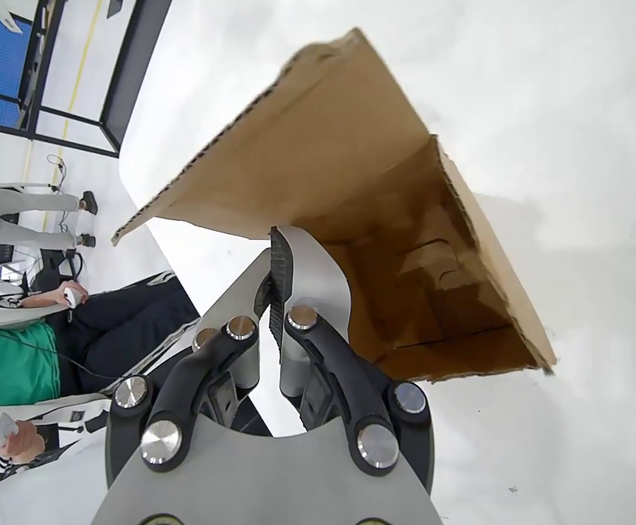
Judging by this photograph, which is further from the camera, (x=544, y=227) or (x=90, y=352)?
(x=90, y=352)

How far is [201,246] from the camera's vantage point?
336 mm

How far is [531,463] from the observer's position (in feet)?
0.57

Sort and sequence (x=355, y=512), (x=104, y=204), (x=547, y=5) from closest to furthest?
(x=355, y=512)
(x=547, y=5)
(x=104, y=204)

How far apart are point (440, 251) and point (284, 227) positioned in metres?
0.12

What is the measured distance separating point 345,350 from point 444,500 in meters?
0.19

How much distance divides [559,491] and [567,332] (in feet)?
0.28

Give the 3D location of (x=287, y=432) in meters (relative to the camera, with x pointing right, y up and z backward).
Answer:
(-0.032, -0.156, -0.270)

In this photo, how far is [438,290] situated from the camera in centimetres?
19.9

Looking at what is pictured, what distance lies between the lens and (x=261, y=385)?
0.29m

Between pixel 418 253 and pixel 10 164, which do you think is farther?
pixel 10 164

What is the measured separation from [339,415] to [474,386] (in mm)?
155

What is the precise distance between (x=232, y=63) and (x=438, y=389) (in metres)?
0.35

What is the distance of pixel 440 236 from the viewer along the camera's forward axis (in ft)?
0.64

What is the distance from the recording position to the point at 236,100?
0.29 meters

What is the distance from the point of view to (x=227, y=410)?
0.08 meters

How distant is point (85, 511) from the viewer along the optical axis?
22.2cm

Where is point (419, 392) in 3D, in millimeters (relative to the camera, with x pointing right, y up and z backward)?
(24, -32, -76)

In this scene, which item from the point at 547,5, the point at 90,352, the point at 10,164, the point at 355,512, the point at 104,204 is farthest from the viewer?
the point at 10,164

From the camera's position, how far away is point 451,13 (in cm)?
18.4

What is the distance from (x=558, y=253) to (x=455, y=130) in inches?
3.61

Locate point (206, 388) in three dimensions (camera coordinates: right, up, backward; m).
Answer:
(-0.028, -0.031, -0.068)
